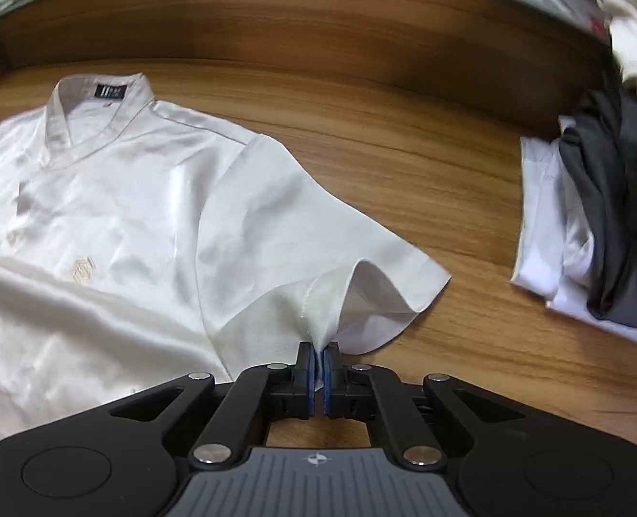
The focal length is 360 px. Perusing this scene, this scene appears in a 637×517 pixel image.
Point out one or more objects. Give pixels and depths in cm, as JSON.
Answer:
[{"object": "raised wooden wall", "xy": [280, 24], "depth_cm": 26.9}]

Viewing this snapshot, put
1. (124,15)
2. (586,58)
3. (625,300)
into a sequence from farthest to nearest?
(124,15), (586,58), (625,300)

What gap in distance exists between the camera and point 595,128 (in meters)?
0.187

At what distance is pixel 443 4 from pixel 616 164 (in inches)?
6.96

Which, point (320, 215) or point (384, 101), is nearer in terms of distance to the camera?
point (320, 215)

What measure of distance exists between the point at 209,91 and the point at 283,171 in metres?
0.133

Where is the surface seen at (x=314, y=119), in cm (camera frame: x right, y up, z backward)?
(-0.3, 10.9, -26.4)

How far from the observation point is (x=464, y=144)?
263mm

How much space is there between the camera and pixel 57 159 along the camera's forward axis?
24.8 cm

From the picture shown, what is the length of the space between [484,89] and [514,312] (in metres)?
0.204

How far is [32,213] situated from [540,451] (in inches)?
12.55

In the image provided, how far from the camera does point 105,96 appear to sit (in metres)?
0.282

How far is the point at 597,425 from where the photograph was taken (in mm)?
155

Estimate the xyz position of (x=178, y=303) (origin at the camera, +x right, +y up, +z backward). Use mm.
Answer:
(-71, -23, -171)

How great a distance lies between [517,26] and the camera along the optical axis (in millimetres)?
208

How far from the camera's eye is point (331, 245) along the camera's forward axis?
0.687 ft

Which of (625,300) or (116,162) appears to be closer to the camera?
(625,300)

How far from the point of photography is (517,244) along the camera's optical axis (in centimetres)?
21.6
